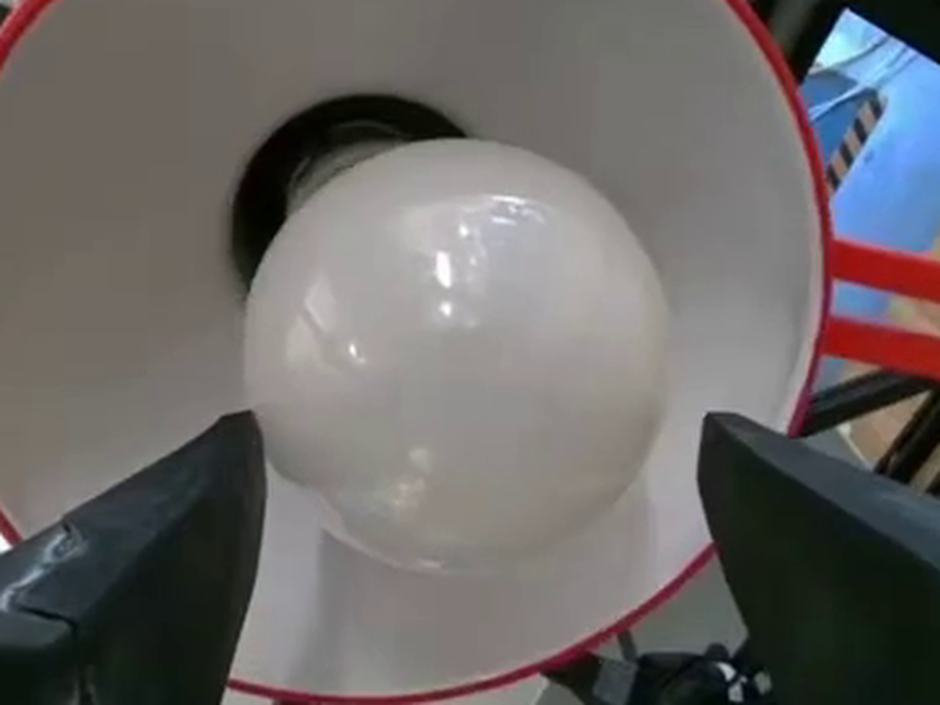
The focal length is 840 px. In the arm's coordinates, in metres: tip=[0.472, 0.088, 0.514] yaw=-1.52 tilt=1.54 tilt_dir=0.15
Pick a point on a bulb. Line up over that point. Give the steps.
Bulb: pixel (460, 316)
Going straight down, the gripper lands at: (493, 446)
Error right in the picture ≈ 0.014 m (as if seen from straight overhead; perspective puts the point's pixel left of the landing spot)
Error up in the picture ≈ 0.005 m
Picture right, in the arm's axes = (cos(yaw), sin(yaw)) = (cos(-1.52), sin(-1.52)) = (0.051, -0.999)
Picture up, in the arm's axes = (-sin(yaw), cos(yaw)) = (0.999, 0.051)
Move = error right * picture right + error up * picture up = 0.014 * (0.051, -0.999) + 0.005 * (0.999, 0.051) = (0.006, -0.014) m
New position = tip + move = (0.472, 0.088) + (0.006, -0.014) = (0.478, 0.074) m
Distance to move = sqrt(0.006^2 + (-0.014)^2) = 0.015 m
Already lined up (within 0.02 m)? 0.015 < 0.02, so yes
